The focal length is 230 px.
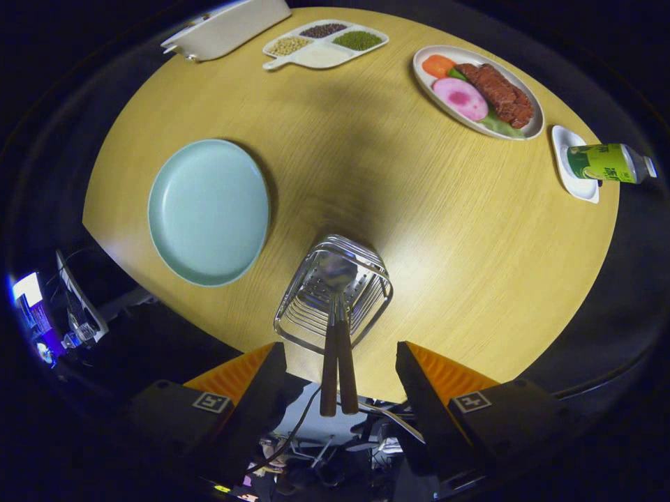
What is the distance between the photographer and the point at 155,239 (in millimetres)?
257

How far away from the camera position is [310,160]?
0.786 feet

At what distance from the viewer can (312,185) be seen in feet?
0.81

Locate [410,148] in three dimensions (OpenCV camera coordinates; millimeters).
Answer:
(83, -134, 223)

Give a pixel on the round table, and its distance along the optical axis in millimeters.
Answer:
(340, 167), 238 millimeters

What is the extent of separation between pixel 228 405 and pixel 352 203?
232 mm

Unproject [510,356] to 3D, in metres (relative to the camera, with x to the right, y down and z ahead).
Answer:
(0.298, 0.204, 0.262)

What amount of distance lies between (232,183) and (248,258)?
4.17 inches

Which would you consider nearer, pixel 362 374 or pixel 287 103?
pixel 287 103

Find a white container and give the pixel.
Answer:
(229, 27)

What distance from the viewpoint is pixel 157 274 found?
0.30 m

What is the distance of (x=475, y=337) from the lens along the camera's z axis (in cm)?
26.1

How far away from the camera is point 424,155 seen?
0.730ft

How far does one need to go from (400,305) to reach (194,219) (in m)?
0.30

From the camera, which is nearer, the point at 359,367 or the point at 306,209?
the point at 306,209

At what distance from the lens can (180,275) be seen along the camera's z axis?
264 millimetres

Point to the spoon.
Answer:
(347, 348)

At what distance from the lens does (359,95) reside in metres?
0.21

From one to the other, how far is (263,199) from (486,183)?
0.858 feet

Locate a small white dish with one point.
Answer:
(574, 185)

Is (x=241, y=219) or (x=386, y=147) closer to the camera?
(x=386, y=147)
